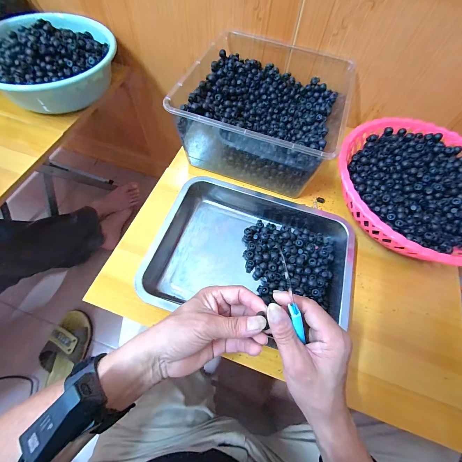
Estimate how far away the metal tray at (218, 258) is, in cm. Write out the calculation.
Edge pixels: (138, 269), (352, 292)
True span ≈ 37.0 cm
Span in the image = √((352 - 138)² + (292 - 269)²) = 215 px
Focal length ≈ 240 px
Depth = focal length × true span / span in the image = 240 × 37.0 / 215 = 41.3 cm
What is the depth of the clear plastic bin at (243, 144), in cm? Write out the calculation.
Edge pixels: (163, 99), (338, 150)
True span ≈ 37.9 cm
Span in the image = √((338 - 163)² + (150 - 99)²) = 182 px
Depth = focal length × true span / span in the image = 240 × 37.9 / 182 = 50.0 cm
